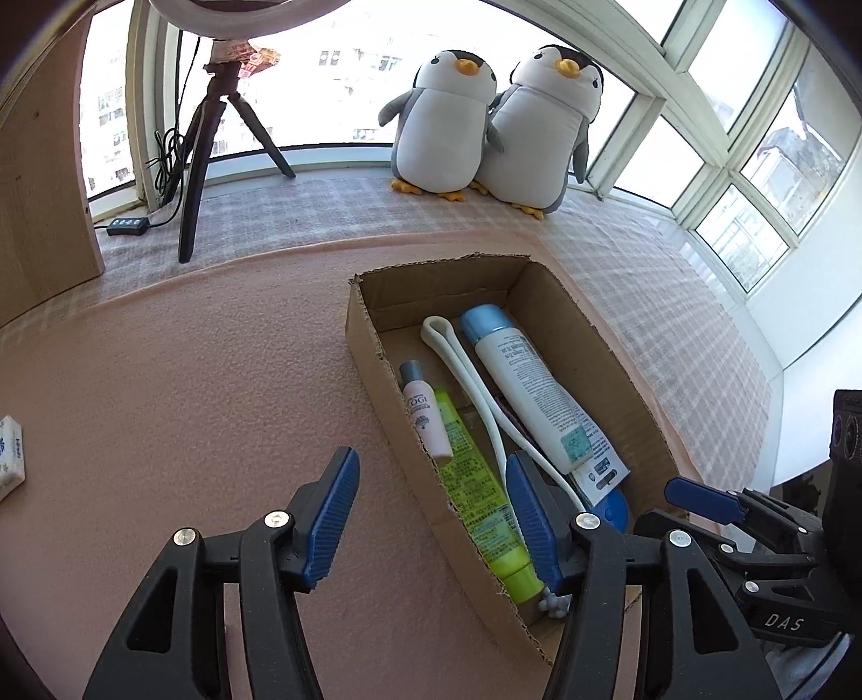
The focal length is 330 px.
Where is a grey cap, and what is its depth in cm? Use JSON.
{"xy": [411, 370], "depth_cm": 21.7}
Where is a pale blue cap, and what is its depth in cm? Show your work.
Position in the image: (483, 319)
Edge pixels: (463, 331), (504, 312)
Size in pixels = √((504 − 463)² + (331 − 312)²) = 45 px
Real size ≈ 3.7 cm
Distance from the camera = focal length × real size / size in pixels = 330 × 3.7 / 45 = 27.1 cm
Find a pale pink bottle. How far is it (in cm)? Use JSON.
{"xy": [420, 399], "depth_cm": 20.2}
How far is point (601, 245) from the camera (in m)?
0.510
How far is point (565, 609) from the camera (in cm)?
15.0
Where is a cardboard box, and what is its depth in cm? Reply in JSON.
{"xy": [390, 305], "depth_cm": 24.2}
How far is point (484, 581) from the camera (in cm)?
13.5
